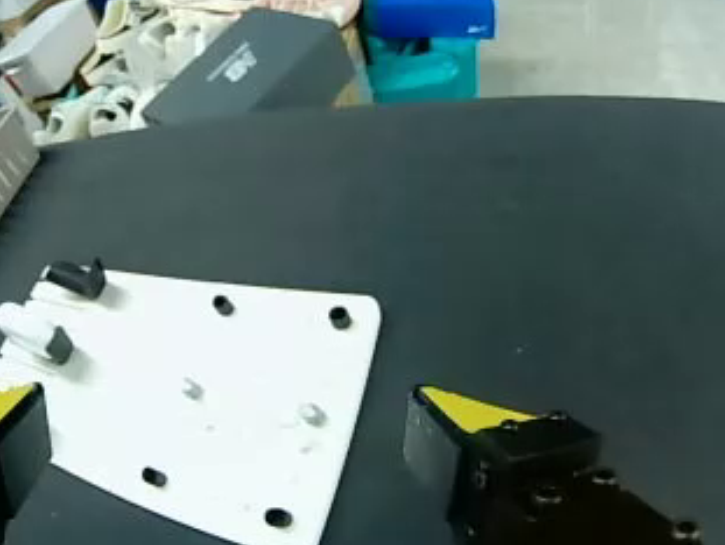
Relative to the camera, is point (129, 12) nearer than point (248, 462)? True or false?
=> False
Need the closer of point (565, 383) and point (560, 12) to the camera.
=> point (565, 383)
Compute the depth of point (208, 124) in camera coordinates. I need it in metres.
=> 0.456
